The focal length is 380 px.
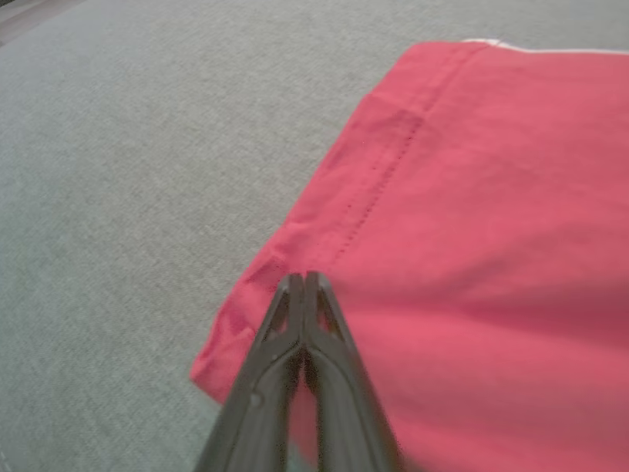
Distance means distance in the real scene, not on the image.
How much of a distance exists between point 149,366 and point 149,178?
0.315ft

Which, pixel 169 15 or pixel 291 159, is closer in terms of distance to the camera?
pixel 291 159

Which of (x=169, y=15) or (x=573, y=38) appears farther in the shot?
(x=169, y=15)

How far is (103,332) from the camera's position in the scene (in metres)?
0.148

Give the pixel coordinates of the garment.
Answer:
(536, 215)

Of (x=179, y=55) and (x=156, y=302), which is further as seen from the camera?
(x=179, y=55)

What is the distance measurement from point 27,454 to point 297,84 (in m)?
0.207

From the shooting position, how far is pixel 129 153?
0.203 metres

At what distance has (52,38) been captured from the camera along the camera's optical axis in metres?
0.330

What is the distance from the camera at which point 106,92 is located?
246mm

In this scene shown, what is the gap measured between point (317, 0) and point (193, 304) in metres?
0.237

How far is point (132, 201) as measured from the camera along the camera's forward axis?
18.2cm

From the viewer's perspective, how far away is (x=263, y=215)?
0.160m

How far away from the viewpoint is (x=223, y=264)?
0.151m

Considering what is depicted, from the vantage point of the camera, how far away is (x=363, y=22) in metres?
0.241

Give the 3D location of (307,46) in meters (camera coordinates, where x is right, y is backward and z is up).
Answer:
(-0.005, -0.233, 0.114)

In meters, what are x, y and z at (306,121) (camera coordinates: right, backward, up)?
(-0.004, -0.190, 0.056)

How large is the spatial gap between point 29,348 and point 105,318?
40 mm
